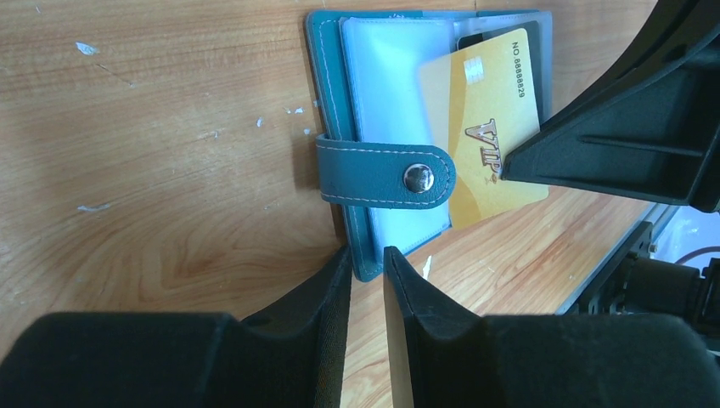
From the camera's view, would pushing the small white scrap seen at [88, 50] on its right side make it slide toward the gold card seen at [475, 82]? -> no
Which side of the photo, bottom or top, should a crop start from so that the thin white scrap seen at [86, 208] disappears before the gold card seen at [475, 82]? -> bottom
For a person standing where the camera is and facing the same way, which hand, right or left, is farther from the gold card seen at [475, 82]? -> left
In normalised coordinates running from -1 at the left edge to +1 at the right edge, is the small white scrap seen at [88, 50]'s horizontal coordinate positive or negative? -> negative
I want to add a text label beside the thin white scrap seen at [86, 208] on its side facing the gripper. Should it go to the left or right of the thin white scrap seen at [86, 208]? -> right
